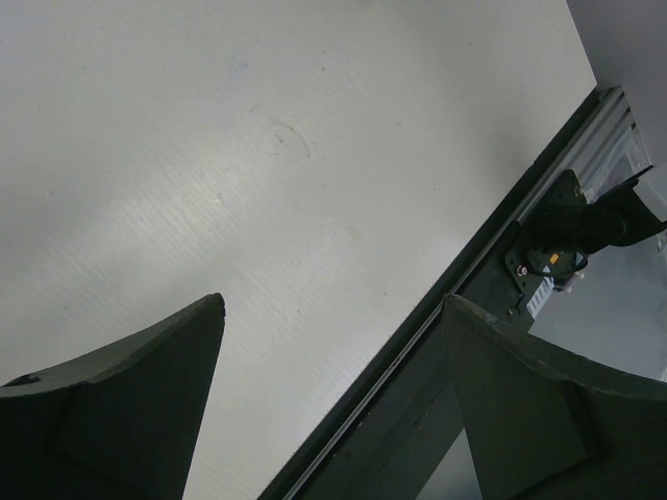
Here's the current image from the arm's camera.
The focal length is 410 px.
What's the depth of the point at (57, 416) in this frame (millimeters)? Roughly is fine. -> Approximately 62 mm.
Tell me the distance from the viewpoint to the dark strip at (417, 418). Report lengths in millimeters. Roughly is fine. If something is missing from the image, reply "not visible". -> I'd say 460 mm.
Seen from the camera, which is farther off, the point at (17, 383) or the point at (627, 94)? -> That's the point at (627, 94).
